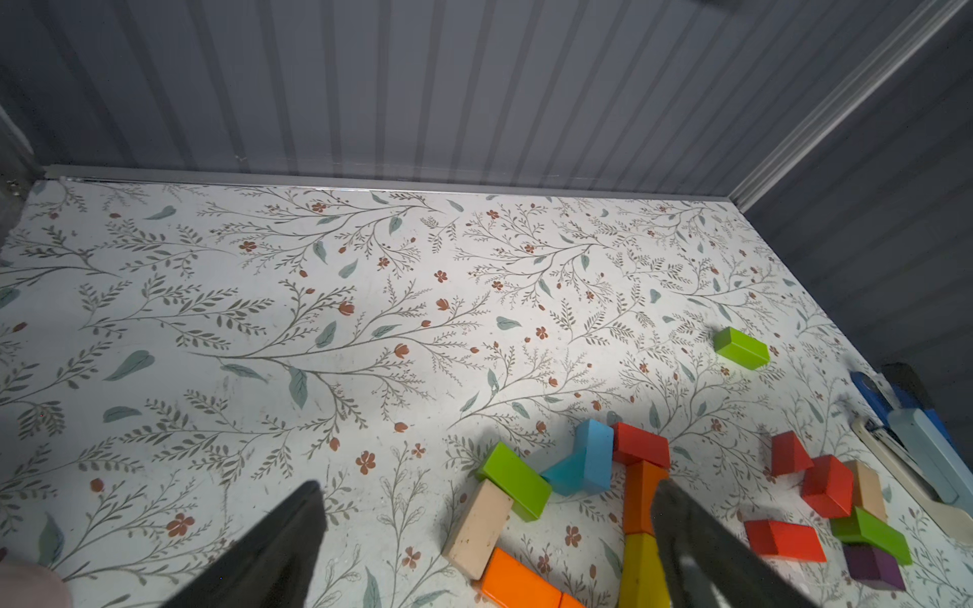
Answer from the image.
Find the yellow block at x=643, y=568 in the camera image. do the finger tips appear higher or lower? Higher.
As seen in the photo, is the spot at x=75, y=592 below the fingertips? Yes.
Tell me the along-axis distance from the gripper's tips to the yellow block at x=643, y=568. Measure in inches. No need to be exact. 4 in.
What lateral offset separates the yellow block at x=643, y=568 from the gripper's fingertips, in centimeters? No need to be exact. Right: 13 cm.
